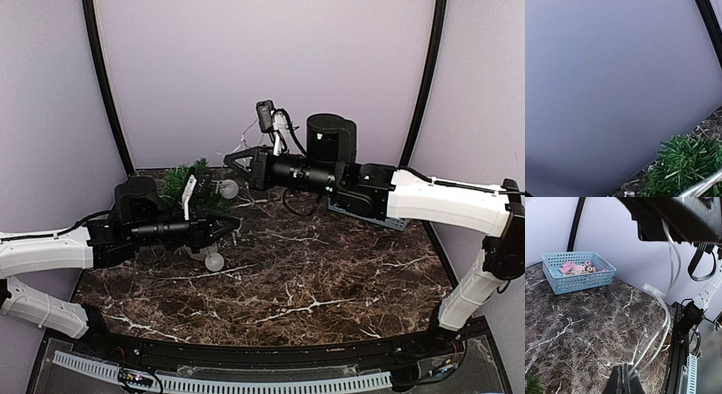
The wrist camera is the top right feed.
- which nearer the spot at x=701, y=2 or the spot at x=554, y=78: The spot at x=554, y=78
- distance between the spot at x=532, y=42 and the spot at x=701, y=2: 19in
- measured depth of the spot at x=664, y=70: 28in
